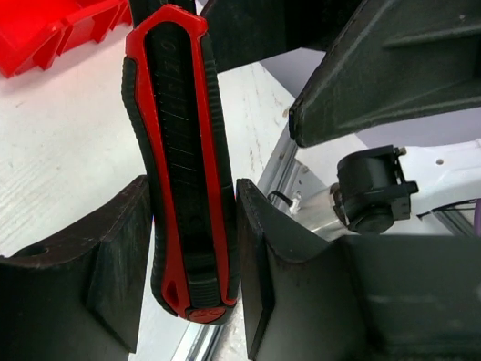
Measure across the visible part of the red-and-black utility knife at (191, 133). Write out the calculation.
True size ≈ 3.0 cm
Endpoints: (138, 141), (224, 129)
Size in the image = √((224 - 138)² + (141 - 129)²) = 87 px
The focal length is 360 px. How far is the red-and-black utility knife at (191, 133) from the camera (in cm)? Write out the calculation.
Distance from the camera = focal length × true size / size in the image = 360 × 3.0 / 87 = 12.4 cm
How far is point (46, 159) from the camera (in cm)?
34.5
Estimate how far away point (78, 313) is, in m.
0.065
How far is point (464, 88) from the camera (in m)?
0.112
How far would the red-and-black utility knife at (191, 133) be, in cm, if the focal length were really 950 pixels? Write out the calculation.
Distance from the camera = focal length × true size / size in the image = 950 × 3.0 / 87 = 32.8 cm
